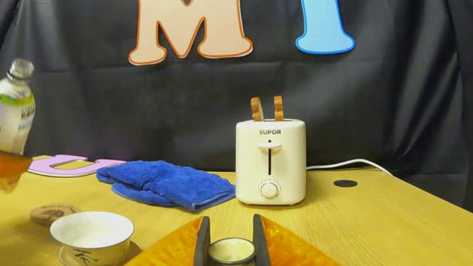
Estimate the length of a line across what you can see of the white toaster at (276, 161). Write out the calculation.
Real size ≈ 12.4 cm
Edges: (236, 161), (305, 161)
Size in pixels = 305 - 236 = 69 px
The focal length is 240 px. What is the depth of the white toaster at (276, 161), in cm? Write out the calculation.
Depth = focal length * real size / size in pixels = 240 * 12.4 / 69 = 43.1 cm
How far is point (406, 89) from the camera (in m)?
0.604
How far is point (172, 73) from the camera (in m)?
0.724
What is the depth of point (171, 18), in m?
0.696
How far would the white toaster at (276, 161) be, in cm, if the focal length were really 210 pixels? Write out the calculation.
Depth = focal length * real size / size in pixels = 210 * 12.4 / 69 = 37.7 cm
